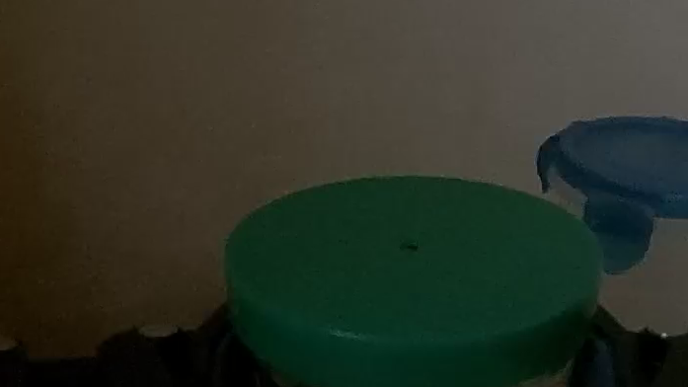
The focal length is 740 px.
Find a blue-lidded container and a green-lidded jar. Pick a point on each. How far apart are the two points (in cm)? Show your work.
Blue-lidded container: at (672, 197), depth ≈ 21.2 cm
Green-lidded jar: at (410, 318), depth ≈ 9.9 cm
Difference in the image plane ≈ 7.7 cm
Depth difference = 21.2 - 9.9 = 11.3 cm
Total distance = √(difference in the image plane² + depth difference²) = √(7.7² + 11.3²) = 13.7 cm
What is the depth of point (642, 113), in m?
0.40
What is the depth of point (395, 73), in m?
0.40
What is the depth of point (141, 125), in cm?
41.0
